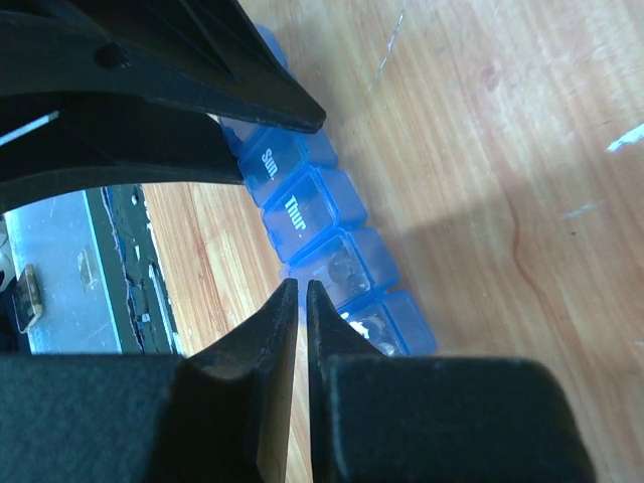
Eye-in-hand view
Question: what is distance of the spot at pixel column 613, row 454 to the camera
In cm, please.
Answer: That's 11.4cm.

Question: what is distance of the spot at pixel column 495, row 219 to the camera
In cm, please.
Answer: That's 13.0cm.

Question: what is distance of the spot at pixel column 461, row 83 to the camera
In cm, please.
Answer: That's 13.3cm.

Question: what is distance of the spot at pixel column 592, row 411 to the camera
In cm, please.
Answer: That's 11.6cm.

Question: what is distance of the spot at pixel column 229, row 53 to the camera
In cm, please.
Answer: That's 14.6cm.

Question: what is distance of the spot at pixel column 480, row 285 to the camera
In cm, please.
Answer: That's 13.5cm.

